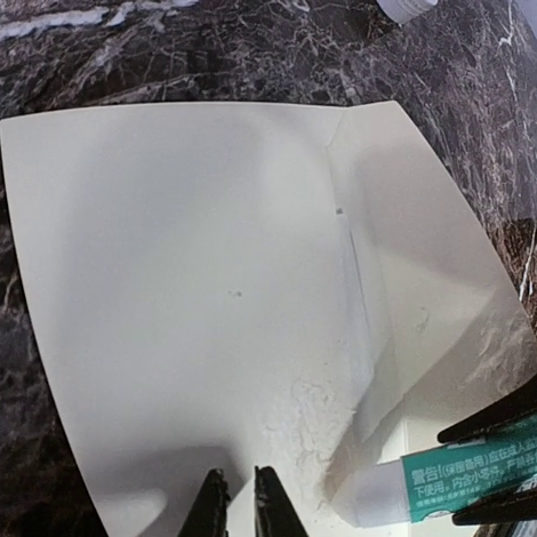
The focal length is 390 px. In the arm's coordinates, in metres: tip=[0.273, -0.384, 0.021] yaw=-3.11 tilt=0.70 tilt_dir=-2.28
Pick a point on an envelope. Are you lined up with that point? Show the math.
Envelope: pixel (266, 285)
Spot straight below the gripper: (232, 476)
Offset right in the image ~ 0.011 m
Offset up in the image ~ 0.052 m
Image right, in the arm's axes = (cos(yaw), sin(yaw)) = (cos(-3.11), sin(-3.11)) = (-1.000, -0.032)
Image up, in the arm's axes = (-sin(yaw), cos(yaw)) = (0.032, -1.000)
Move = offset right * image right + offset up * image up = 0.011 * (-1.000, -0.032) + 0.052 * (0.032, -1.000) = (-0.009, -0.052) m
Target = tip + move = (0.273, -0.384) + (-0.009, -0.052) = (0.264, -0.436) m
Distance to move = sqrt((-0.009)**2 + (-0.052)**2) = 0.053 m
Lined up (within 0.02 m)? 0.053 >= 0.02, so no
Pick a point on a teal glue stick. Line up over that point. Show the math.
Teal glue stick: pixel (433, 482)
Spot straight below the gripper: (232, 476)
Offset right in the image ~ 0.050 m
Offset up in the image ~ -0.008 m
Image right, in the arm's axes = (cos(yaw), sin(yaw)) = (cos(-3.11), sin(-3.11)) = (-1.000, -0.032)
Image up, in the arm's axes = (-sin(yaw), cos(yaw)) = (0.032, -1.000)
Move = offset right * image right + offset up * image up = 0.050 * (-1.000, -0.032) + (-0.008) * (0.032, -1.000) = (-0.050, 0.006) m
Target = tip + move = (0.273, -0.384) + (-0.050, 0.006) = (0.223, -0.378) m
Distance to move = sqrt((-0.050)**2 + 0.006**2) = 0.050 m
Lined up before moving (within 0.02 m)? 0.050 >= 0.02, so no
